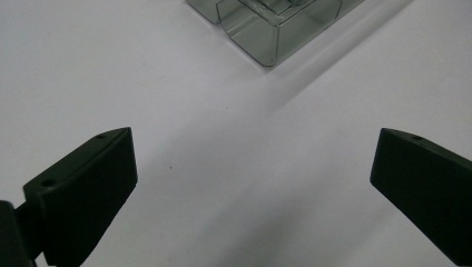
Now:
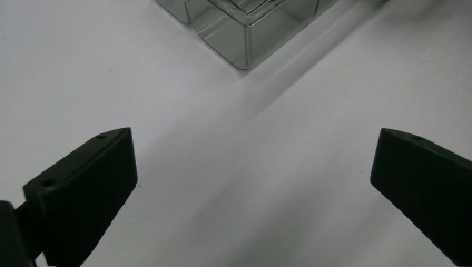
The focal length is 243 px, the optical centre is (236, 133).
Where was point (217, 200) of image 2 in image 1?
[242, 183]
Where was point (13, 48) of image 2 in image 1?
[58, 42]
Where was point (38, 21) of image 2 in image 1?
[79, 18]
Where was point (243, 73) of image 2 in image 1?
[267, 70]
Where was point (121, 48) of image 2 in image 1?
[155, 44]
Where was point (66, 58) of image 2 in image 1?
[104, 52]
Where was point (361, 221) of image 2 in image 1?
[375, 208]
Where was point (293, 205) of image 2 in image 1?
[311, 190]
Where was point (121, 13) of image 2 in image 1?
[155, 12]
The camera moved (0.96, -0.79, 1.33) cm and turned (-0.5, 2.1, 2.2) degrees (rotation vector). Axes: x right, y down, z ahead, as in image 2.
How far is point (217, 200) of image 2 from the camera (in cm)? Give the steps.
Same point in image 1: (242, 183)
Lens distortion: small
Without the rotation = (242, 183) rotated by (0.5, -2.1, -2.2) degrees = (235, 181)
Shift in y = 181 − 200 = -19 px
Pixels from centre = 181 − 133 = 48 px
Depth = (focal length × move down − pixels from centre × move ahead) ÷ shift = (243 × (-0.79) − 48 × 1.33) ÷ (-19) = (-191.97 − 63.84) ÷ (-19) = -255.81 ÷ (-19) = 13.5 cm
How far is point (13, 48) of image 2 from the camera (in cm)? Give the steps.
Same point in image 1: (58, 42)
Lens distortion: small
Without the rotation = (58, 42) rotated by (0.5, -2.1, -2.2) degrees = (40, 44)
Shift in x = 40 − 13 = 27 px
Pixels from centre = 40 − 236 = -196 px
Depth = (focal length × move right − pixels from centre × move ahead) ÷ shift = (243 × 0.96 − (-196) × 1.33) ÷ 27 = (233.28 − (-260.68)) ÷ 27 = 493.96 ÷ 27 = 18.3 cm
